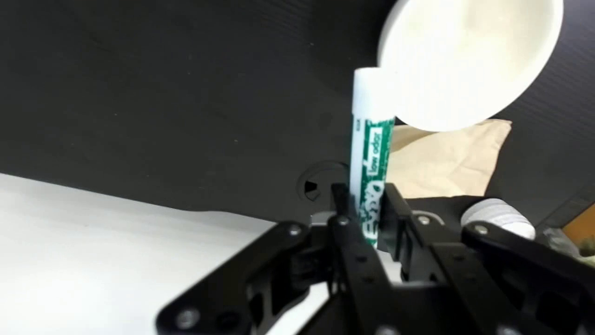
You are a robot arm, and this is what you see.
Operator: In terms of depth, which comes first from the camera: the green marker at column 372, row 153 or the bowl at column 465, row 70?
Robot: green marker
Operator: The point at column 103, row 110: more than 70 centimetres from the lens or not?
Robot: No.
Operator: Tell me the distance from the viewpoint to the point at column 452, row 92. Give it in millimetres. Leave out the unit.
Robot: 300
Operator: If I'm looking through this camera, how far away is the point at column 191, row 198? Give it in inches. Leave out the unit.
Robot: 15.4
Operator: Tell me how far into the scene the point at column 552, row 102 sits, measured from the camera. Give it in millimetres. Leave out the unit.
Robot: 372
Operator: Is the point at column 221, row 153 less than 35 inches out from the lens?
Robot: Yes.
